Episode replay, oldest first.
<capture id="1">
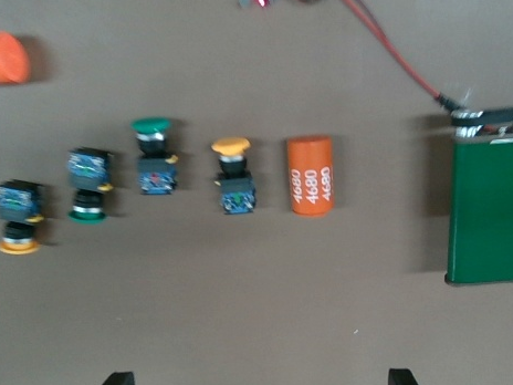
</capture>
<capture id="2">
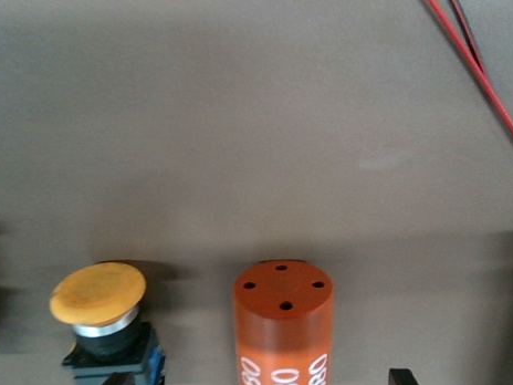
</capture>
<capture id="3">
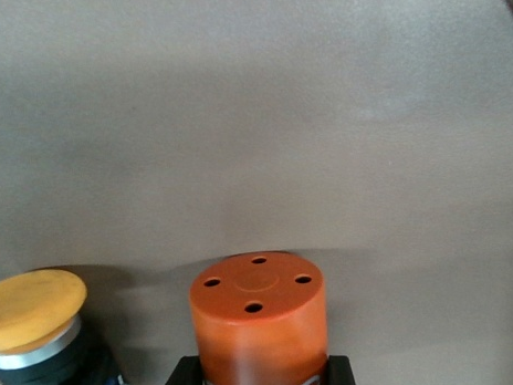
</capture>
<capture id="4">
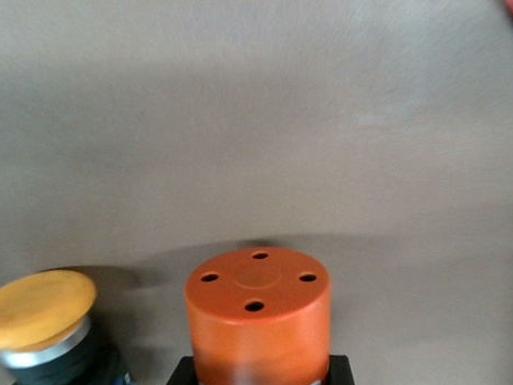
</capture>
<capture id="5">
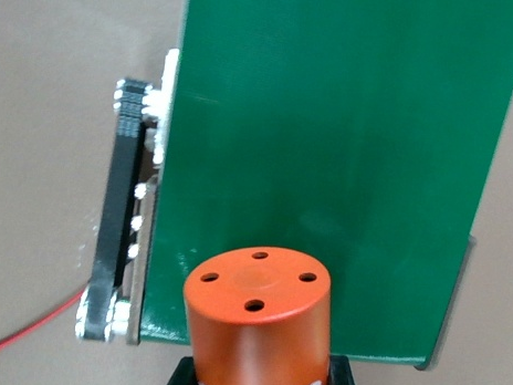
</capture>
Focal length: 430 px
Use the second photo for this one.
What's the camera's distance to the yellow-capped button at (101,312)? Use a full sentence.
The scene depth at the yellow-capped button at (101,312) is 18.1 centimetres.
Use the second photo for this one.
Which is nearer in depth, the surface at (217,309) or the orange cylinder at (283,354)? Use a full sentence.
In the comparison between the surface at (217,309) and the orange cylinder at (283,354), the closer to the camera is the orange cylinder at (283,354).
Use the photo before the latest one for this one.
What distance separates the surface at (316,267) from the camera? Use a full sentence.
Seen from the camera, the surface at (316,267) lies at a depth of 14.1 centimetres.
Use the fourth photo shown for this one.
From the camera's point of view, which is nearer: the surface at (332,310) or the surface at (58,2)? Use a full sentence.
Between the surface at (58,2) and the surface at (332,310), the nearer to the camera turns out to be the surface at (58,2).
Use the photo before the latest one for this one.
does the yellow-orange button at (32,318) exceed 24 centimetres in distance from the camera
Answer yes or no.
no
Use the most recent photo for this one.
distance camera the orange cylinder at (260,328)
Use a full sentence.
The estimated depth of the orange cylinder at (260,328) from the camera is 11.6 centimetres.
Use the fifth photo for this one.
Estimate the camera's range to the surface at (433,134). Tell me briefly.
The depth of the surface at (433,134) is 19.1 centimetres.
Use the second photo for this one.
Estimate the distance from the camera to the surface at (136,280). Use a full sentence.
The distance between the lens and the surface at (136,280) is 19.6 centimetres.
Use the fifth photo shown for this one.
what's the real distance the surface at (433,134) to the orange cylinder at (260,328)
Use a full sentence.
As the crow flies, the surface at (433,134) to the orange cylinder at (260,328) is 12.7 centimetres.
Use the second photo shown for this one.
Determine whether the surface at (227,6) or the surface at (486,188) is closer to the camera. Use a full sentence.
In the comparison between the surface at (227,6) and the surface at (486,188), the closer to the camera is the surface at (227,6).
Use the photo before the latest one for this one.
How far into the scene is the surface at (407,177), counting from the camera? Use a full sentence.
The distance between the lens and the surface at (407,177) is 15.7 centimetres.
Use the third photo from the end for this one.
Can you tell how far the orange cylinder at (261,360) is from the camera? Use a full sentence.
The orange cylinder at (261,360) lies at roughly 12.6 centimetres from the camera.
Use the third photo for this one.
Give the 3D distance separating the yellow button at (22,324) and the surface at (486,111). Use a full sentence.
A string stretched from the yellow button at (22,324) to the surface at (486,111) would measure 16.8 centimetres.
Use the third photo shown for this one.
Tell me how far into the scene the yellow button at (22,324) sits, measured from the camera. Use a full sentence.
Measured from the camera, the yellow button at (22,324) is 13.5 centimetres away.
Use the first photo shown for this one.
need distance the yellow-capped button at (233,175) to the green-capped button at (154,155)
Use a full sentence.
Taking depth into account, the yellow-capped button at (233,175) and the green-capped button at (154,155) are 8.6 centimetres apart.
